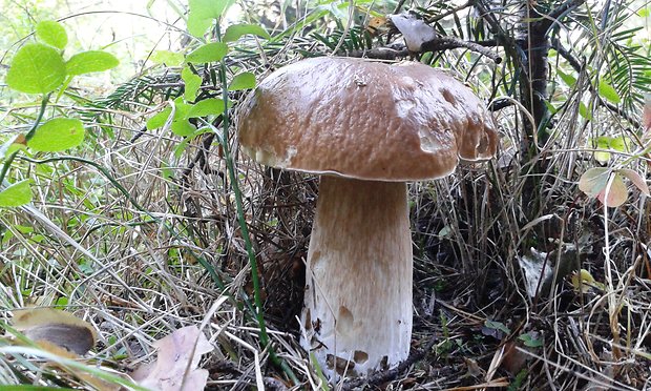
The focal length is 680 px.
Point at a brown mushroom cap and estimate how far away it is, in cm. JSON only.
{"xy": [364, 120], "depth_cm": 31.4}
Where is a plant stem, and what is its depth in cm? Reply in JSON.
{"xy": [245, 228], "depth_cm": 33.2}
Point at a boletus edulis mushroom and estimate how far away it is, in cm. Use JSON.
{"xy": [361, 186], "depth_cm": 36.0}
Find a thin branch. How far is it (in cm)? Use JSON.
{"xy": [591, 87], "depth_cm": 39.3}
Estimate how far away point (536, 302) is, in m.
0.371
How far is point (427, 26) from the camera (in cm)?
37.8
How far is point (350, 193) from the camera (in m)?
0.361
